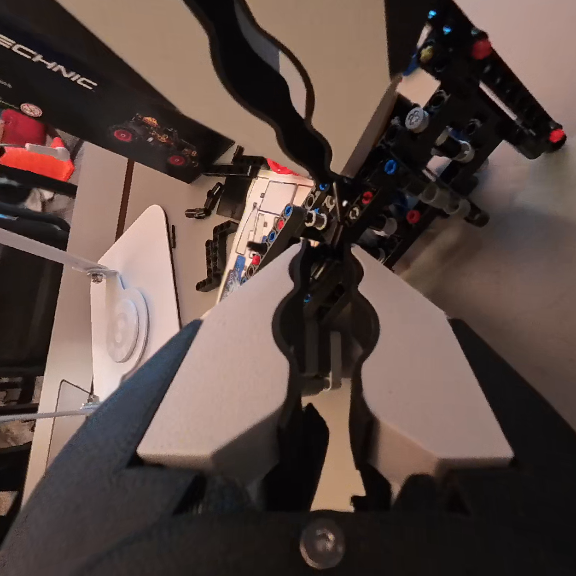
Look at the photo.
I want to know how far the spot at pixel x=491, y=458 is from the camera. Measure in meters.
I'd estimate 0.060 m.
Need depth of the spot at pixel x=492, y=375 from the camera. Measure in meters.
Around 0.074 m.
Who is nearer to the camera, the spot at pixel x=507, y=18 or the spot at pixel x=34, y=475?
The nearer one is the spot at pixel x=507, y=18.
Depth-wise, which is further back, the spot at pixel x=84, y=249 or the spot at pixel x=480, y=458?
The farther one is the spot at pixel x=84, y=249.
dist the spot at pixel x=492, y=375 to the spot at pixel x=507, y=18? Measure in meters.
Looks like 0.190 m.
Depth reading at the spot at pixel x=347, y=379? Measure in meters.
Close to 0.207 m.
So how far is the spot at pixel x=84, y=249 from the spot at pixel x=347, y=379? Measure in meters.
Around 0.438 m, point to point.
